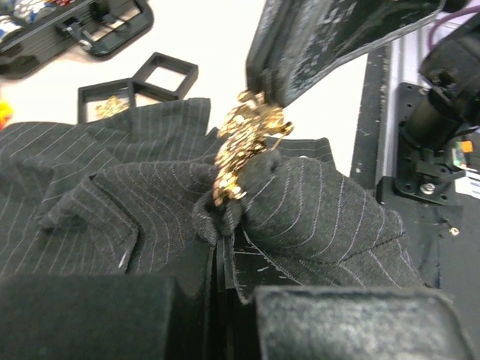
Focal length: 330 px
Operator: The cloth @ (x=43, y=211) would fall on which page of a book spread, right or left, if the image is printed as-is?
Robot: left
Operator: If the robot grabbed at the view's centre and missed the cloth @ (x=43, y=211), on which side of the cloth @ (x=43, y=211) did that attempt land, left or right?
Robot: right
